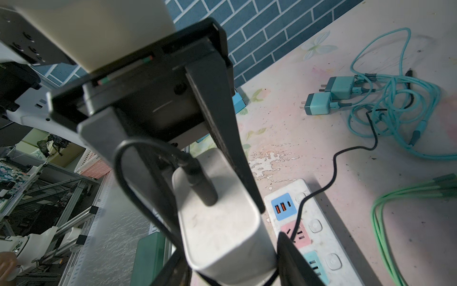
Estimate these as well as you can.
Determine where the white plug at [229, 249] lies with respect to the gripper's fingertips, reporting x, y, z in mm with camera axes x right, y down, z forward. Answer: (0, -18, -38)
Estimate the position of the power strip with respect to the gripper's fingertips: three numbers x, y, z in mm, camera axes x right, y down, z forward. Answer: (118, 70, 125)
